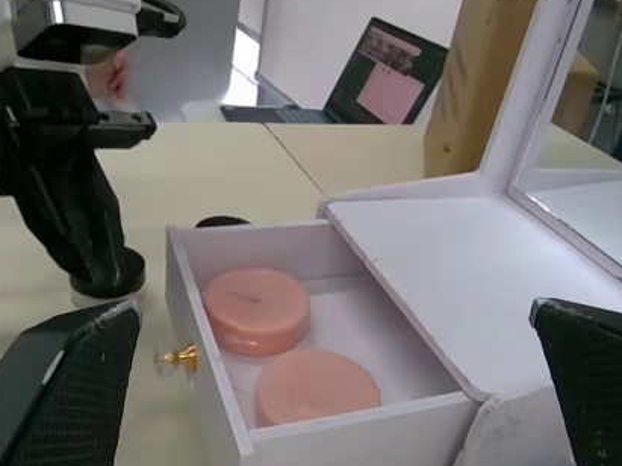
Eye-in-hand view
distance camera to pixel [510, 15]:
49 centimetres.
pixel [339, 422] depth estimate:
21 centimetres.
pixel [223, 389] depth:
21 centimetres.
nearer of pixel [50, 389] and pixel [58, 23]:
Pixel [50, 389].
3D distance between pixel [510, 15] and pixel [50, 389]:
50 centimetres.
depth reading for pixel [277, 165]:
66 centimetres.
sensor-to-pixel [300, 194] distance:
61 centimetres.
